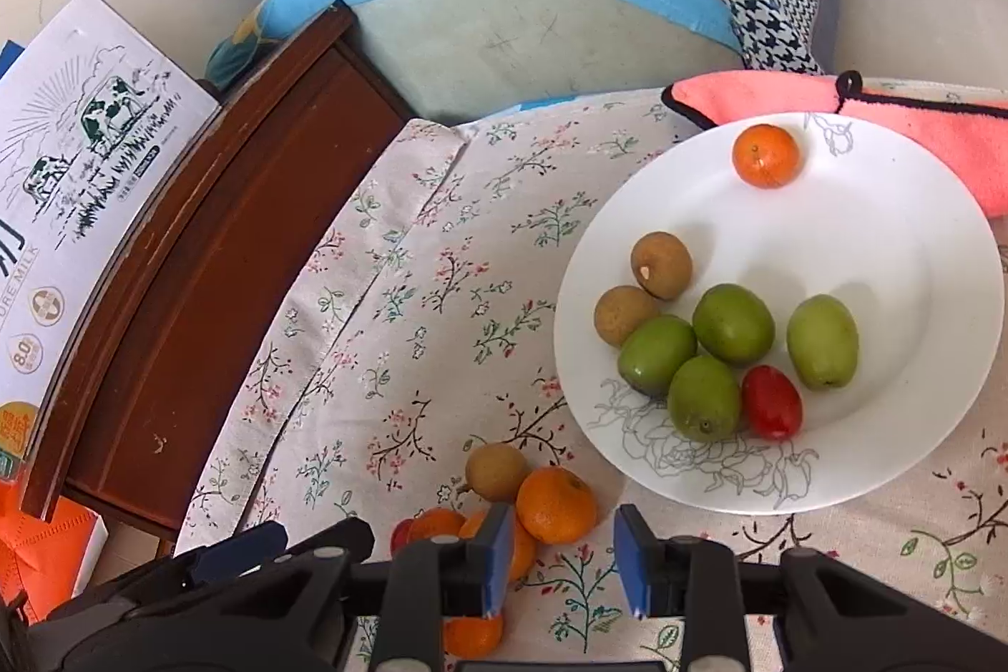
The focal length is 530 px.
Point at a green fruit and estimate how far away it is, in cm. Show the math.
Location: (663, 344)
Edge pixels: (631, 385), (680, 319)
Apparent size = sqrt((680 - 631)^2 + (385 - 319)^2) = 82 px
Physical size: about 3.2 cm
Distance = focal length * physical size / apparent size = 530 * 3.2 / 82 = 20.7 cm
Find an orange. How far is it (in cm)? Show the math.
Location: (556, 505)
Edge pixels: (531, 473), (580, 538)
Apparent size = sqrt((580 - 531)^2 + (538 - 473)^2) = 81 px
Physical size: about 3.2 cm
Distance = focal length * physical size / apparent size = 530 * 3.2 / 81 = 20.9 cm
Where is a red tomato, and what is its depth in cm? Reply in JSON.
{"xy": [774, 408], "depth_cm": 17.4}
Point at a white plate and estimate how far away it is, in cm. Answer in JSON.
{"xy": [873, 225], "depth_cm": 19.5}
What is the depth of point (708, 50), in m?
0.311
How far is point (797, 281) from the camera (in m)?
0.209
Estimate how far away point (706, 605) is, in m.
0.073
